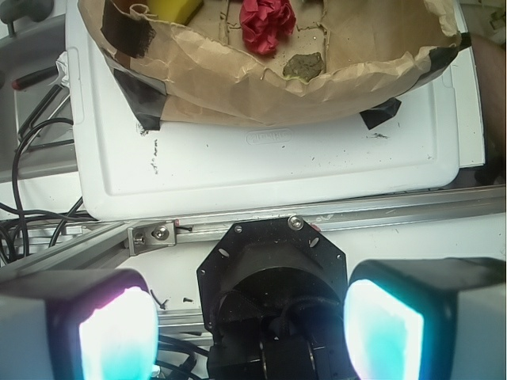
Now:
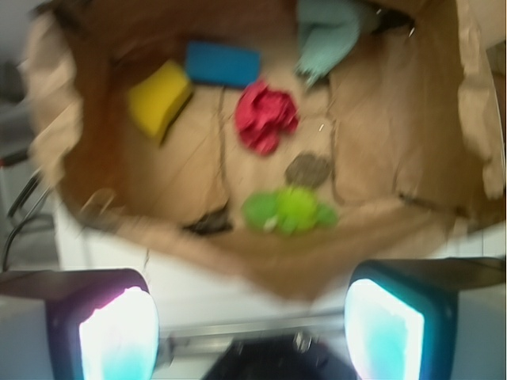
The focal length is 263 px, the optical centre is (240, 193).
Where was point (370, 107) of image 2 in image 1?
[357, 22]
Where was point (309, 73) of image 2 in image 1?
out of view
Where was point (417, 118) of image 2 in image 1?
[396, 28]
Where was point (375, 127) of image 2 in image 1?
[361, 39]
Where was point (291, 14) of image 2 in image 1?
out of view
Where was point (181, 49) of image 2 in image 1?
out of view
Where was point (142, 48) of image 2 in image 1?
out of view
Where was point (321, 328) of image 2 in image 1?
[312, 215]
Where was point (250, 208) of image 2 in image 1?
hidden
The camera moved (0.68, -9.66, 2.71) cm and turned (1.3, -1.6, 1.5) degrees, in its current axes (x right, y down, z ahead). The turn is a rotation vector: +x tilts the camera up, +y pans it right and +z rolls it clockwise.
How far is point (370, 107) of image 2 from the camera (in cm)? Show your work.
Match in image 1: (357, 22)
Lens distortion: too large to triangulate
Depth ≈ 23.0 cm
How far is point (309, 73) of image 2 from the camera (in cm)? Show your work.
Match in image 1: out of view, so can't triangulate
Depth ≈ 21.4 cm
